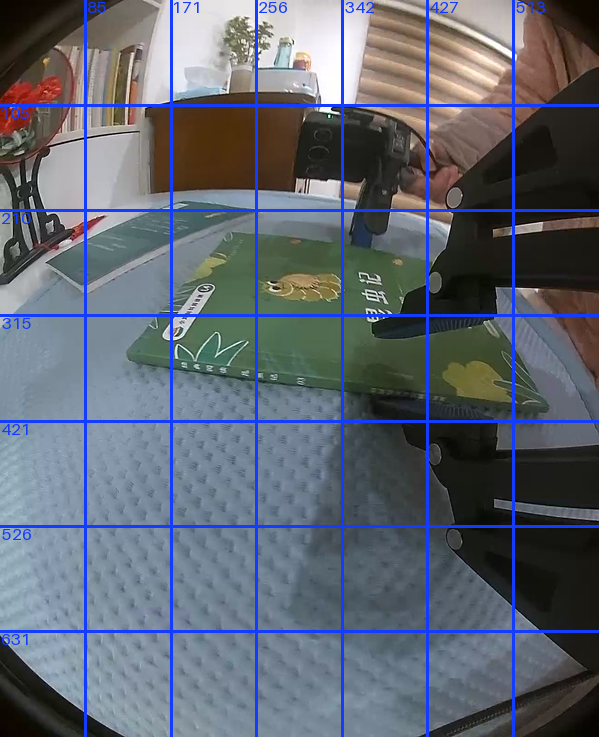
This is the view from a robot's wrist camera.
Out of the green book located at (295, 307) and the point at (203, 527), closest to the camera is the point at (203, 527).
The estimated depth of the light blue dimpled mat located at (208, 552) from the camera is 0.061m.
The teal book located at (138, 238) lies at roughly 0.219m from the camera.
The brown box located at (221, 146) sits 0.440m from the camera.
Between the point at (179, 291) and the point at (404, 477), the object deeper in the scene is the point at (179, 291).
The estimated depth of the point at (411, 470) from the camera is 0.088m.
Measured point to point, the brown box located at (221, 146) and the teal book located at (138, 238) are 0.412m apart.
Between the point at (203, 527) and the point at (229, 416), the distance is 0.040m.
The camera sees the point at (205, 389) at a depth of 0.102m.
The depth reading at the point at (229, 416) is 0.095m.
